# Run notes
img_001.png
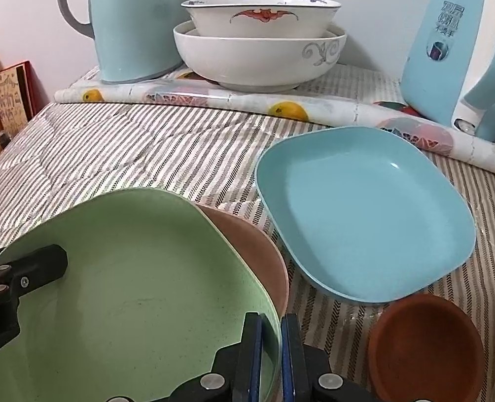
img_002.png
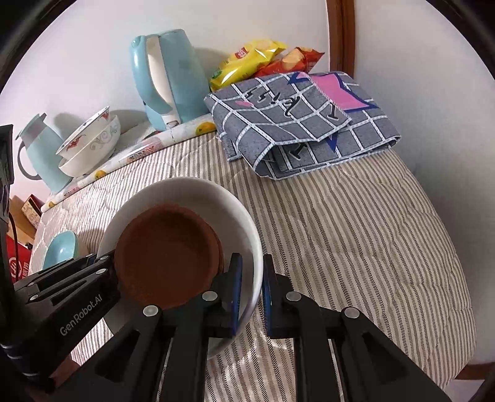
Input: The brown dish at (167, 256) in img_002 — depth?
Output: Estimated at 12.0 cm.
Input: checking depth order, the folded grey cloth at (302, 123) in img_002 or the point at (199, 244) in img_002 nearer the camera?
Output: The point at (199, 244) in img_002.
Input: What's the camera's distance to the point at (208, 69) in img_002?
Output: About 36.1 cm.
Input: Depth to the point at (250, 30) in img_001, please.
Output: The point at (250, 30) in img_001 sits about 25.5 cm away.
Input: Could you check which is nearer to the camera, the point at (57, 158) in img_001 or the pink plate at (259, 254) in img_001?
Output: the pink plate at (259, 254) in img_001
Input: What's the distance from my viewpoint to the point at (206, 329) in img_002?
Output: Approximately 6.2 cm.
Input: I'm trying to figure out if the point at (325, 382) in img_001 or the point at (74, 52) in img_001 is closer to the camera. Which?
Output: It looks like the point at (325, 382) in img_001 is nearer.
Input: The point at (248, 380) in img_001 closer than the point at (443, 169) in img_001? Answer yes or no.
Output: yes
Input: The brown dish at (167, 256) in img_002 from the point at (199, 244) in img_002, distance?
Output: Around 2.5 cm, point to point.
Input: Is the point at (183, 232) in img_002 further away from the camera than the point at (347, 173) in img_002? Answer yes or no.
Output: no
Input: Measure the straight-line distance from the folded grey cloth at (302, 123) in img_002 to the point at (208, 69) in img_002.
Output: ~31.1 cm
